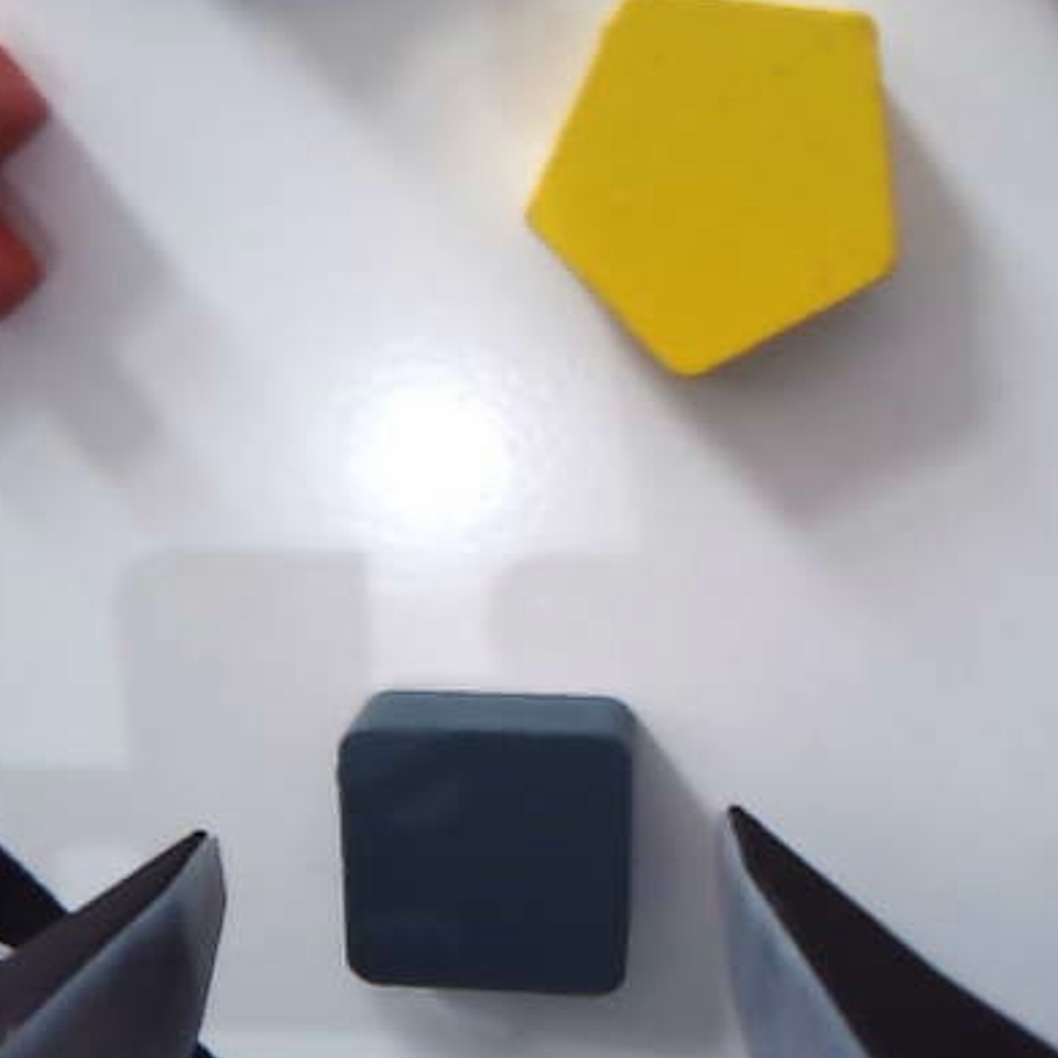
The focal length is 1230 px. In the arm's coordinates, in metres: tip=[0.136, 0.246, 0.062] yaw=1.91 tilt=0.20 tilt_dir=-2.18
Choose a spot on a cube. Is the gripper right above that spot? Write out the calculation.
Cube: pixel (484, 834)
Spot straight below the gripper: (465, 856)
Error right in the picture ≈ 0.002 m
Error up in the picture ≈ 0.003 m
Picture right, in the arm's axes = (cos(yaw), sin(yaw)) = (cos(1.91), sin(1.91)) = (-0.333, 0.943)
Picture up, in the arm's axes = (-sin(yaw), cos(yaw)) = (-0.943, -0.333)
Move = error right · picture right + error up · picture up = 0.002 · (-0.333, 0.943) + 0.003 · (-0.943, -0.333) = (-0.003, 0.001) m
Target = tip + move = (0.136, 0.246) + (-0.003, 0.001) = (0.133, 0.247) m
Distance to move = √((-0.003)² + 0.001²) = 0.003 m
Lined up (within 0.02 m)? 0.003 < 0.02, so yes
